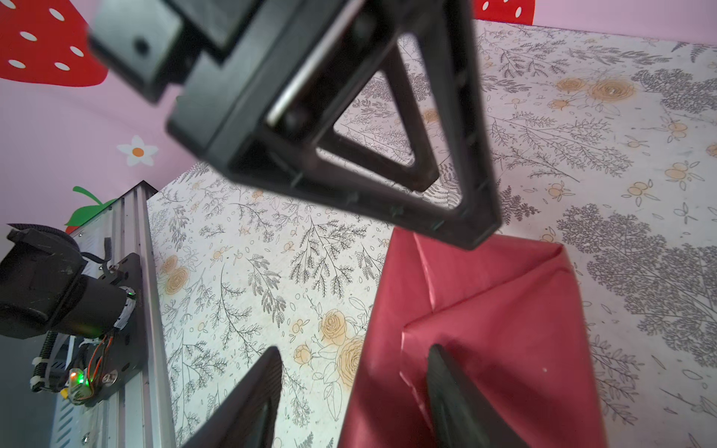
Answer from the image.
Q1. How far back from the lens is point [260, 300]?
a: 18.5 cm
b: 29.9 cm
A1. b: 29.9 cm

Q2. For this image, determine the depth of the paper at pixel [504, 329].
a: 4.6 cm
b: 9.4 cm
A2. b: 9.4 cm

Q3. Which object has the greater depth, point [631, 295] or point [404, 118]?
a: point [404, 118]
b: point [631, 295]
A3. b: point [631, 295]

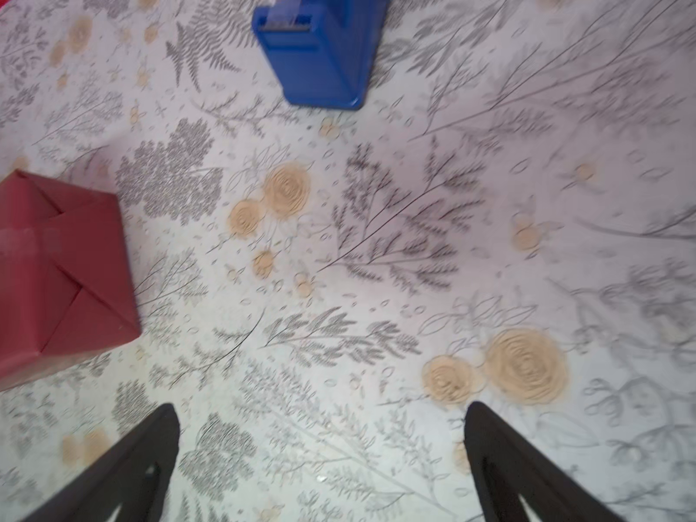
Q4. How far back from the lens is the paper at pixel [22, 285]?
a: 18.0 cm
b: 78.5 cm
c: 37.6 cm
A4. a: 18.0 cm

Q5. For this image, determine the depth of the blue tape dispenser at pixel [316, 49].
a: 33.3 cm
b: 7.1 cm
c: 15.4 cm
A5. c: 15.4 cm

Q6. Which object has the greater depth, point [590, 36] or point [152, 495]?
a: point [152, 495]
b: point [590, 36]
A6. b: point [590, 36]

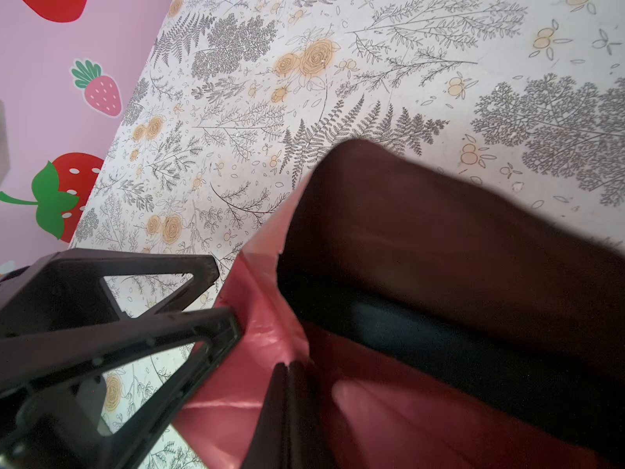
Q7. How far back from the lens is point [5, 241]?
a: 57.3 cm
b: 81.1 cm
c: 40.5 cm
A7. c: 40.5 cm

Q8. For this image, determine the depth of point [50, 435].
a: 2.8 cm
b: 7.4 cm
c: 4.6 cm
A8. b: 7.4 cm

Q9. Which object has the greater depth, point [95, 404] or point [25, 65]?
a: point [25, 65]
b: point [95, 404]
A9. a: point [25, 65]

